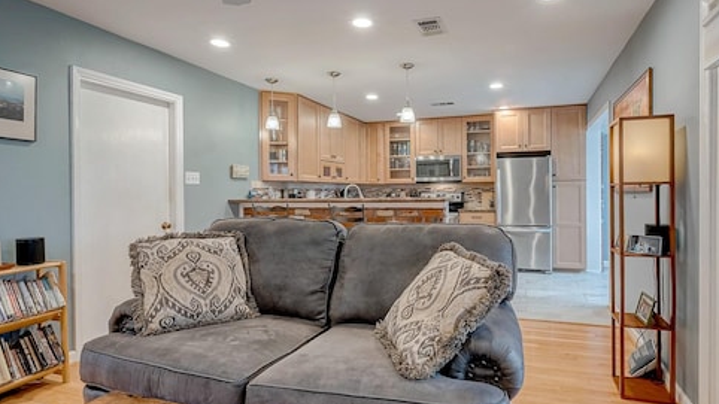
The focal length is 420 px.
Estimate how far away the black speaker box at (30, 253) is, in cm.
247.1
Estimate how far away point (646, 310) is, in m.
2.37
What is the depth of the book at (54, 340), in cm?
260.2
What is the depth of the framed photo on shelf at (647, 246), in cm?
232.0
